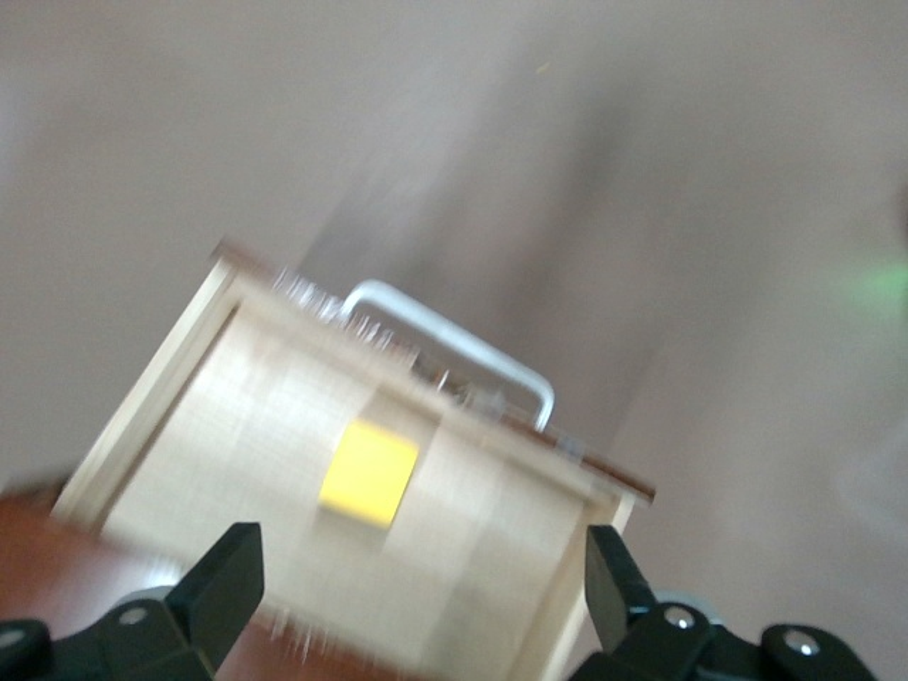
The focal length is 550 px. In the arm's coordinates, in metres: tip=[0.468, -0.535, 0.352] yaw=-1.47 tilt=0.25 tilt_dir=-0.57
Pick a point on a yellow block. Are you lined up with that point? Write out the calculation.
Yellow block: pixel (368, 474)
Where the gripper would land: (396, 473)
Gap right in the picture ~ -0.019 m
Gap up in the picture ~ 0.000 m
Picture right, in the arm's axes = (cos(yaw), sin(yaw)) = (cos(-1.47), sin(-1.47)) = (0.101, -0.995)
Picture up, in the arm's axes = (-sin(yaw), cos(yaw)) = (0.995, 0.101)
Move = gap right * picture right + gap up * picture up = -0.019 * (0.101, -0.995) + 0.000 * (0.995, 0.101) = (-0.002, 0.019) m
Target = tip + move = (0.468, -0.535) + (-0.002, 0.019) = (0.466, -0.516) m
Length of the move = sqrt((-0.002)**2 + 0.019**2) = 0.019 m
Lined up (within 0.02 m)? 0.019 < 0.02, so yes
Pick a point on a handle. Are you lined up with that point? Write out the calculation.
Handle: pixel (454, 341)
Where the gripper would land: (396, 473)
Gap right in the picture ~ 0.063 m
Gap up in the picture ~ 0.106 m
Picture right, in the arm's axes = (cos(yaw), sin(yaw)) = (cos(-1.47), sin(-1.47)) = (0.101, -0.995)
Picture up, in the arm's axes = (-sin(yaw), cos(yaw)) = (0.995, 0.101)
Move = gap right * picture right + gap up * picture up = 0.063 * (0.101, -0.995) + 0.106 * (0.995, 0.101) = (0.112, -0.052) m
Target = tip + move = (0.468, -0.535) + (0.112, -0.052) = (0.580, -0.587) m
Length of the move = sqrt(0.112**2 + (-0.052)**2) = 0.123 m
Lined up (within 0.02 m)? 0.123 >= 0.02, so no
